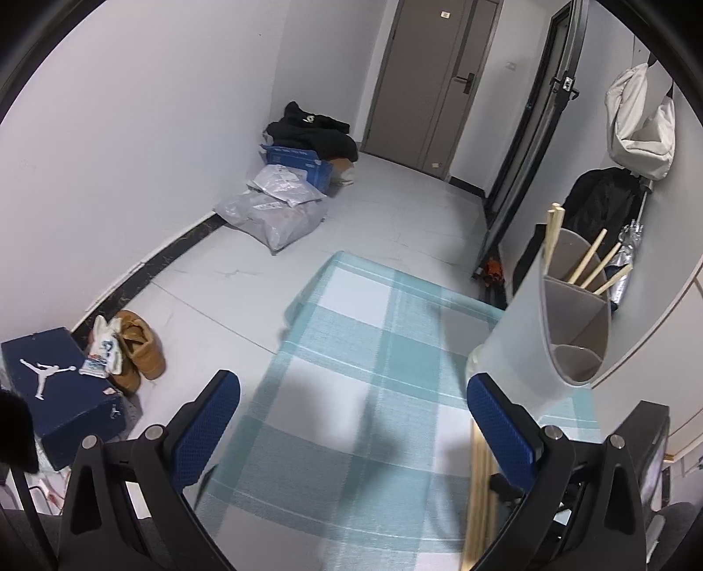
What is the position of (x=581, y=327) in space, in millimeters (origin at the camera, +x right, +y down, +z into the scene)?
(233, 27, 199)

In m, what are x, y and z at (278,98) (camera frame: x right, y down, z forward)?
(-0.352, -0.981, 1.011)

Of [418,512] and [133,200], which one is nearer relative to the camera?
[418,512]

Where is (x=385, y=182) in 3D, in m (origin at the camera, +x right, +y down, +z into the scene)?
(0.255, -0.866, 1.844)

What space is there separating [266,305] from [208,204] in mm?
529

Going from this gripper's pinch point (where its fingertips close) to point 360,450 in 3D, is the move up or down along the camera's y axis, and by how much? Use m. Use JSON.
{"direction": "down", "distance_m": 0.088}

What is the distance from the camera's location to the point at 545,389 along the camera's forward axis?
17.2 centimetres

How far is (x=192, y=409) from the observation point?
0.074 metres

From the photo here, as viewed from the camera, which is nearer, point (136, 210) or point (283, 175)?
point (136, 210)

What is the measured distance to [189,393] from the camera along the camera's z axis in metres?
0.574

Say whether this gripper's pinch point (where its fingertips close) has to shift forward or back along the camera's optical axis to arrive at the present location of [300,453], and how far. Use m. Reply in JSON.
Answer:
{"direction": "forward", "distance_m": 0.053}

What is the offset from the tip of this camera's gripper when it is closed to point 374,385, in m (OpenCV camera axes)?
(0.022, 0.045, 0.113)

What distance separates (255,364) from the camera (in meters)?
0.684

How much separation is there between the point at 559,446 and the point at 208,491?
0.210 m

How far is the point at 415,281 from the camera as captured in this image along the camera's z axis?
1.214 ft

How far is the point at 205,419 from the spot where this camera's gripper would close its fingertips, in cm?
7.4

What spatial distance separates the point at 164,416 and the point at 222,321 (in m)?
0.338

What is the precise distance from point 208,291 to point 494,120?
2442mm

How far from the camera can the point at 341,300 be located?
31.1 centimetres

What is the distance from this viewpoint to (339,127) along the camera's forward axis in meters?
1.286

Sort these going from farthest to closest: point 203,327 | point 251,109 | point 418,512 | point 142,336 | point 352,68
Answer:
point 352,68 > point 251,109 > point 203,327 > point 142,336 > point 418,512

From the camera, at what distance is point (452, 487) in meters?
0.181

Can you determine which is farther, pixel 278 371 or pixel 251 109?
pixel 251 109

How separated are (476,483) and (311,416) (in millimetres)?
163

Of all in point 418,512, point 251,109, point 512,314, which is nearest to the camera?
point 418,512

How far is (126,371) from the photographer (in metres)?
0.476

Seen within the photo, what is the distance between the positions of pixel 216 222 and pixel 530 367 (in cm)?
117.7
